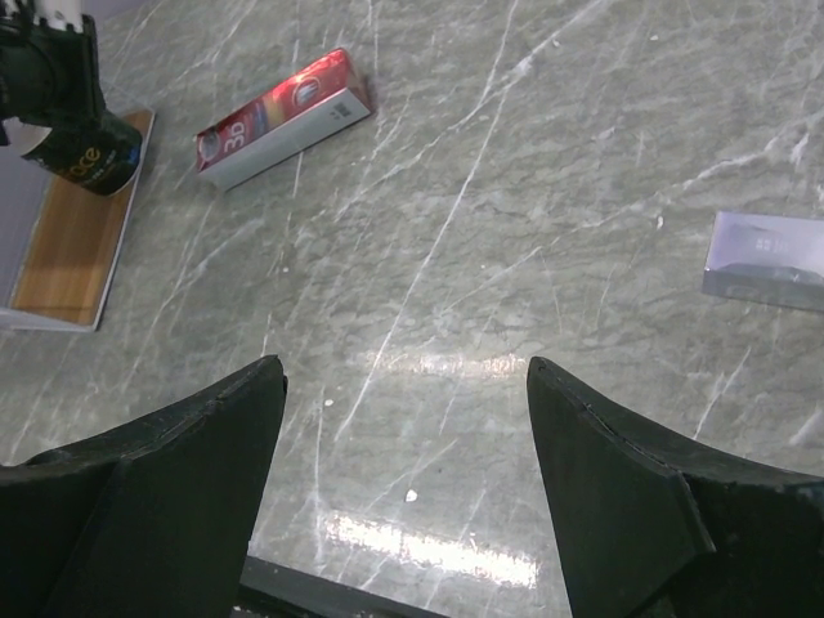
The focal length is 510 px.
quick depth q: does the red box near x=325, y=97 need to go farther from the cam or closer to the cam to get to the pale grey box near x=765, y=258? closer
When the pale grey box near x=765, y=258 is moved to the red box near x=325, y=97, does it go right or left in the photo? left
Up or down in the image: which way must the red box near x=325, y=97 move to reach the pale grey box near x=765, y=258? down
Is the red box near x=325, y=97 less than 4 cm wide? Answer yes or no. no
